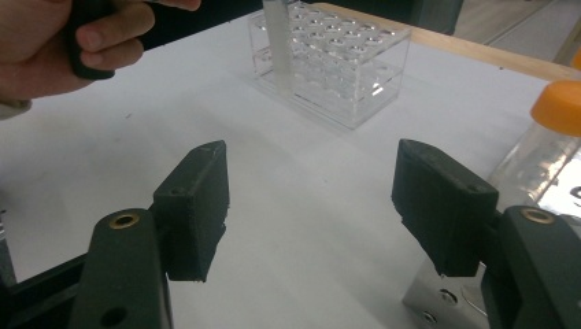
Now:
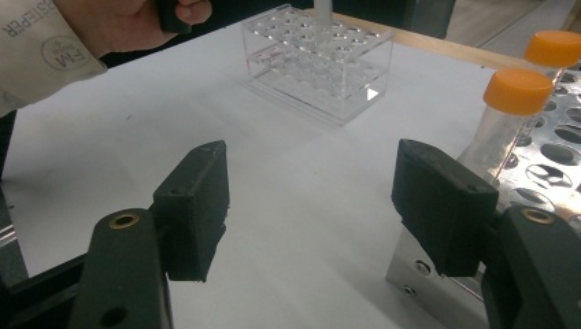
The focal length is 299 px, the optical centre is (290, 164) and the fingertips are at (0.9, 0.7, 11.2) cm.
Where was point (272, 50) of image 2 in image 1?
[279, 47]
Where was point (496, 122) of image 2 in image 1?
[542, 140]
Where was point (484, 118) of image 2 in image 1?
[528, 135]
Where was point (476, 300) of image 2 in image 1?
out of view
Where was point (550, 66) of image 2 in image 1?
out of view
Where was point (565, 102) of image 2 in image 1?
out of view
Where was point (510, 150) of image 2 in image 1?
[557, 171]
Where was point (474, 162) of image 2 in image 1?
[509, 181]
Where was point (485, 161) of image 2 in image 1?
[523, 181]
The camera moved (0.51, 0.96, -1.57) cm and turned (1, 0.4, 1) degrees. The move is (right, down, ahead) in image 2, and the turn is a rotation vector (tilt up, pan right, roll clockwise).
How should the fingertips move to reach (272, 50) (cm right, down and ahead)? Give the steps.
Same point in image 1: (279, 47)
Lens distortion: small
With the camera's turn undone = (279, 47) rotated by (-1, -0.4, -1) degrees = (275, 53)
Parallax in x = 275 - 272 = 3 px, too small to triangulate
Depth by eye: about 33.5 cm
Right of the camera = (x - centre x) * depth / focal length = (272 - 290) * 33.5 / 299 = -2.0 cm
Down from the camera = (y - centre y) * depth / focal length = (50 - 164) * 33.5 / 299 = -12.8 cm
Offset = (right, down, depth) - fingertips = (-2.0, -12.8, 33.5) - (0.9, 0.7, 11.2) = (-2.9, -13.5, 22.3) cm
Between the fingers? no
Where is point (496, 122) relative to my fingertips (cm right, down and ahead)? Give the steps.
Same point in image 1: (542, 140)
Lens distortion: small
With the camera's turn undone = (542, 140) rotated by (-1, -0.4, -1) degrees = (538, 141)
Parallax in x = 538 - 496 = 42 px
Pixels from centre = 538 - 290 = 248 px
Depth = (focal length * move right - pixels from centre * move ahead) / parallax = (299 * 0.51 - 248 * (-1.57)) / 42 = (152.49 - (-389.36)) / 42 = 541.85 / 42 = 12.9 cm
Right of the camera = (x - centre x) * depth / focal length = (496 - 290) * 12.9 / 299 = 8.9 cm
Down from the camera = (y - centre y) * depth / focal length = (122 - 164) * 12.9 / 299 = -1.8 cm
Offset = (right, down, depth) - fingertips = (8.9, -1.8, 12.9) - (0.9, 0.7, 11.2) = (8.0, -2.5, 1.7) cm
Between the fingers? no
